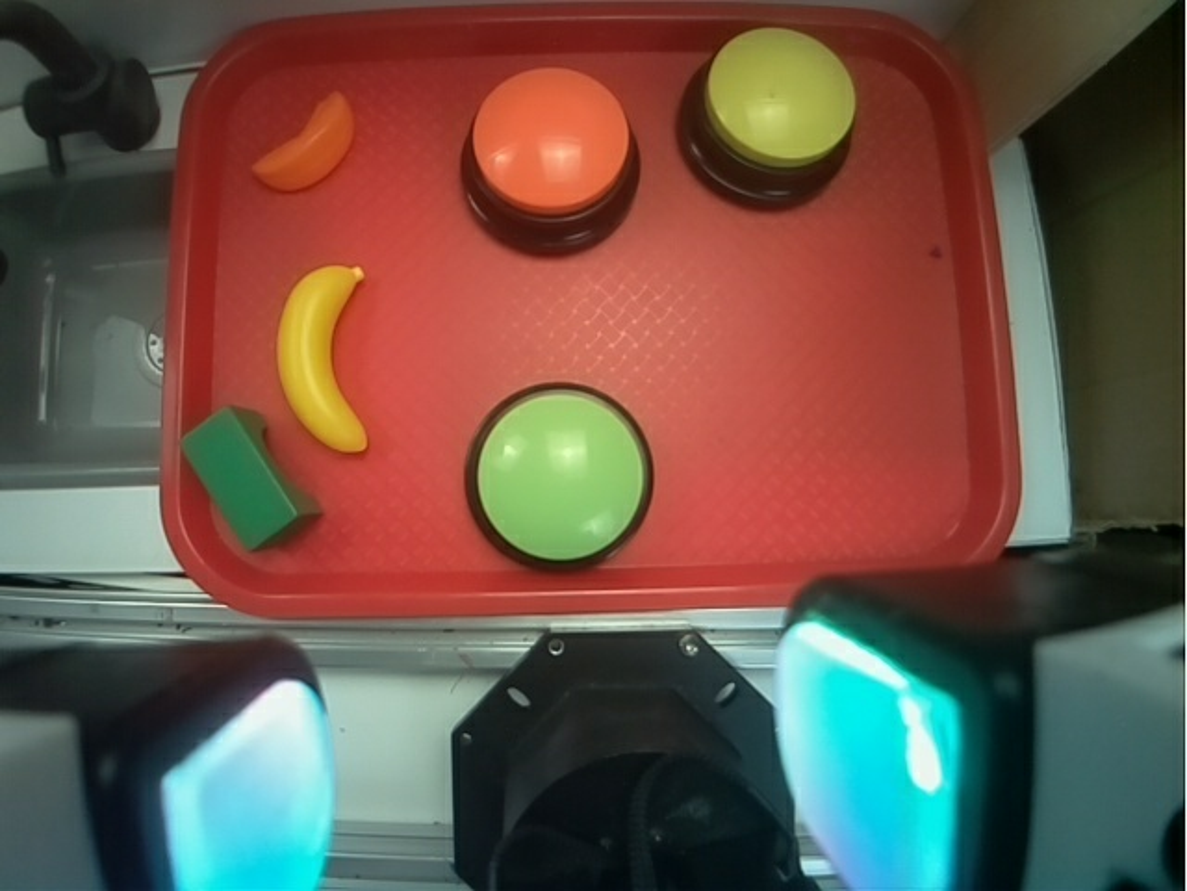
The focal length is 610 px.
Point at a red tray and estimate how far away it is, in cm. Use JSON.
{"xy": [805, 357], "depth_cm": 31.0}
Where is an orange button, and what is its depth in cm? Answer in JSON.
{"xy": [549, 129], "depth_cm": 27.8}
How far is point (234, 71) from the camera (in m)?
0.31
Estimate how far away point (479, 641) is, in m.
0.31
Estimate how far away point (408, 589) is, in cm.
29.0
